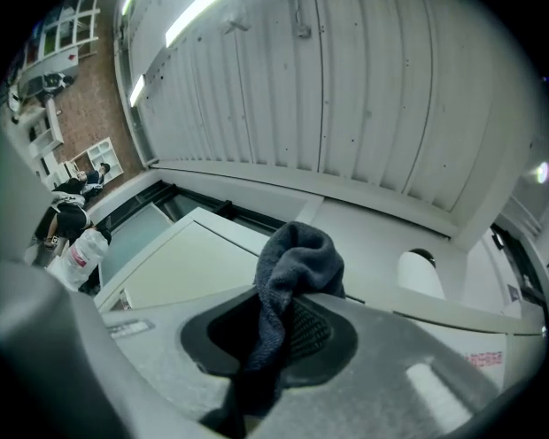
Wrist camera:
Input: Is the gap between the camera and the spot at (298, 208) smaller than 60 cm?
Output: no
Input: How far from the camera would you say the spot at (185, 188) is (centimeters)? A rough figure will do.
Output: 218
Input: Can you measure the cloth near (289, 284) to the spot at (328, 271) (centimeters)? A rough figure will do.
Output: 3
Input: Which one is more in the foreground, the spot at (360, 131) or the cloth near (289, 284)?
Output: cloth near (289, 284)
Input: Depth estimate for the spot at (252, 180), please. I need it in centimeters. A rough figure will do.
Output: 132
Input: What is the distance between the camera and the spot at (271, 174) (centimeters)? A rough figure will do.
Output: 128
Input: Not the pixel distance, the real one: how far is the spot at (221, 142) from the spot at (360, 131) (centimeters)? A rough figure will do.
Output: 153
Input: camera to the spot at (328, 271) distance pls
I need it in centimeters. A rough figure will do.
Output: 9
